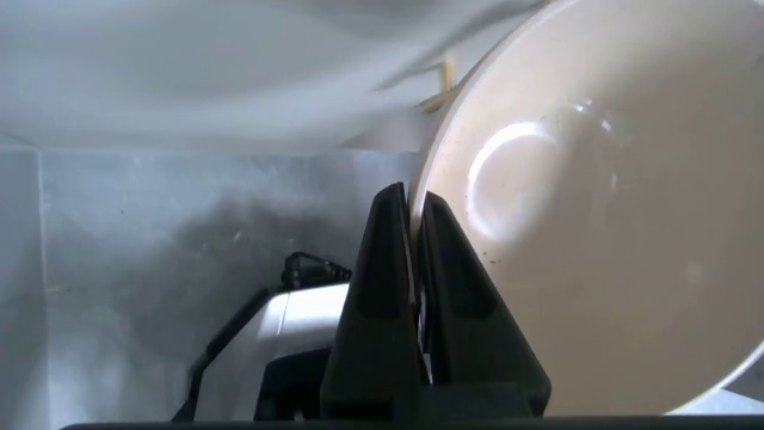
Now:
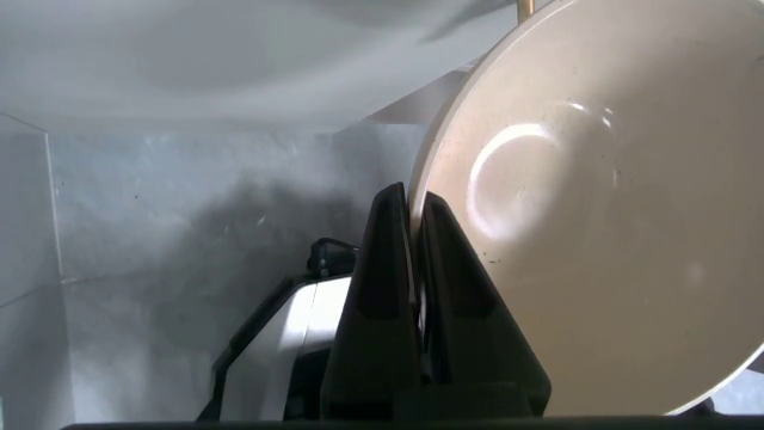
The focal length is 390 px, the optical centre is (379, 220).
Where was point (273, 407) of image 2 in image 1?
[244, 409]
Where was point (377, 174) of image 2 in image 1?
[350, 198]
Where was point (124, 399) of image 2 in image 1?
[99, 405]
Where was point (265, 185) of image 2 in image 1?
[245, 204]
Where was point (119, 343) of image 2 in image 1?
[97, 351]
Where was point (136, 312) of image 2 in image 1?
[116, 321]
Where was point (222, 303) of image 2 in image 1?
[199, 314]
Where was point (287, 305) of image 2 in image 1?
[260, 313]
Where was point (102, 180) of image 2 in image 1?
[89, 196]
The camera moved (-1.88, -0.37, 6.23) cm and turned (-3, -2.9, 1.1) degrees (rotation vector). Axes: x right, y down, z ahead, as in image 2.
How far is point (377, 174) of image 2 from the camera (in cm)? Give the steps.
Same point in image 1: (350, 198)
Lens distortion: small
Without the rotation = (350, 198) rotated by (3, 2.9, -1.1) degrees = (369, 178)
Disparity in x = 369 - 377 = -8 px, too small to triangulate
Depth by eye ≈ 81.7 cm
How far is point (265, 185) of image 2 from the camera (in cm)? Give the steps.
Same point in image 1: (245, 204)
Lens distortion: small
Without the rotation = (245, 204) rotated by (3, 2.9, -1.1) degrees = (266, 186)
Disparity in x = 266 - 265 = 1 px, too small to triangulate
Depth by eye ≈ 72.3 cm
